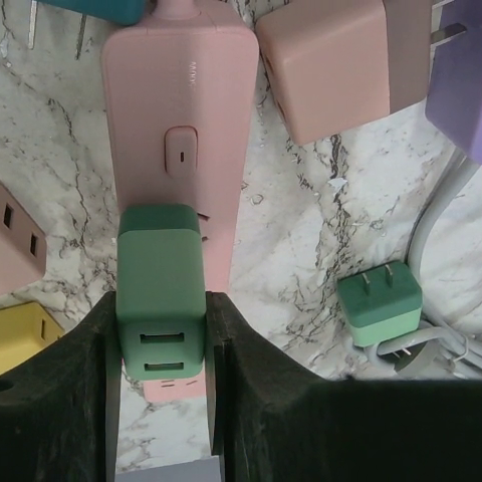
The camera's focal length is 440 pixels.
If pixels are streamed from the bottom row upward, does the purple power strip arrive after the green plug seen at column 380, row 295?
(A) yes
(B) no

A

To bring the purple power strip to the middle of the view, should the image content be dragged right or left?
(A) right
(B) left

B

In a camera coordinate system whose z axis points into the scene, would the green plug sit at a higher z than the purple power strip?
(A) yes
(B) no

A

